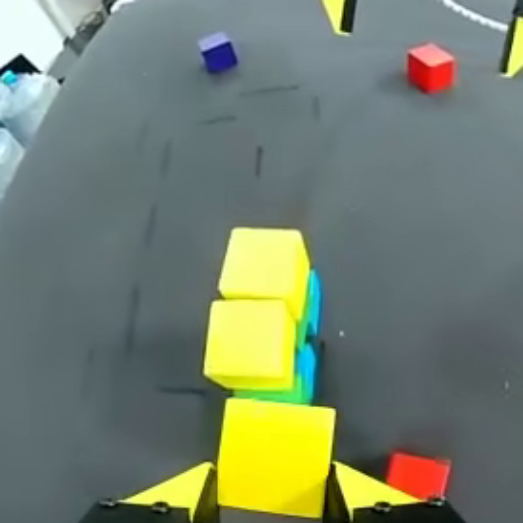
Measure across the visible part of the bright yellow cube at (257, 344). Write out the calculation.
True span ≈ 3.3 cm
Endpoints: (206, 342), (292, 346)
Span in the image = √((292 − 206)² + (346 − 342)²) = 86 px
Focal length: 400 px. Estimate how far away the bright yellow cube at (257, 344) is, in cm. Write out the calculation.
Distance = focal length × true span ÷ span in the image = 400 × 3.3 ÷ 86 = 15.3 cm
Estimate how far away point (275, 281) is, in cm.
15.9
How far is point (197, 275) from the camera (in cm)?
27.2
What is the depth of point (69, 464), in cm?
24.3
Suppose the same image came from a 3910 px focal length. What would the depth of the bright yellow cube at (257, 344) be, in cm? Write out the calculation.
Distance = focal length × true span ÷ span in the image = 3910 × 3.3 ÷ 86 = 150.0 cm
